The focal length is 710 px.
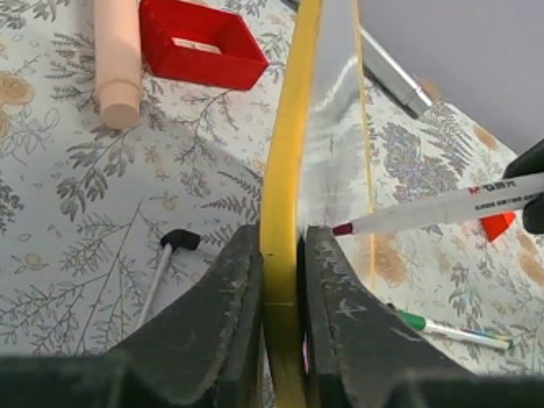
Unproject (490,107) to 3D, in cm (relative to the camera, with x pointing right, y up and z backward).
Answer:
(28.1, 12.4, -88.9)

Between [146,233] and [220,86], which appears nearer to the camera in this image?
[146,233]

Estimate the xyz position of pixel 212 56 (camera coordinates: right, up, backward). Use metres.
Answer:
(-0.047, 0.116, -0.547)

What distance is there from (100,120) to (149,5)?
13.0cm

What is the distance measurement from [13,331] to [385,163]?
410 millimetres

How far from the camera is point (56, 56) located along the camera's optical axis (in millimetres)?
492

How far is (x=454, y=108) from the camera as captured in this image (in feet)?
2.82

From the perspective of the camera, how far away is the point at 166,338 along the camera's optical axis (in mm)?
88

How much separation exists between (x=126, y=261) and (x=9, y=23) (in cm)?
20.1

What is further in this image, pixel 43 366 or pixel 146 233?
pixel 146 233

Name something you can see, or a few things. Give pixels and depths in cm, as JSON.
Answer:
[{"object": "whiteboard", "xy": [294, 123], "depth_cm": 15.0}]

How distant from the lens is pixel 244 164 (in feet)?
1.76

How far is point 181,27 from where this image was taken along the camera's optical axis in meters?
0.59

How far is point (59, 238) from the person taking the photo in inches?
15.47

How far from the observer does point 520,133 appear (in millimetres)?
897

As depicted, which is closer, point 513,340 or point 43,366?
point 43,366

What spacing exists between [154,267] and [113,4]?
0.721 feet

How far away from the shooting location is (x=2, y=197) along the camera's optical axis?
0.39 metres
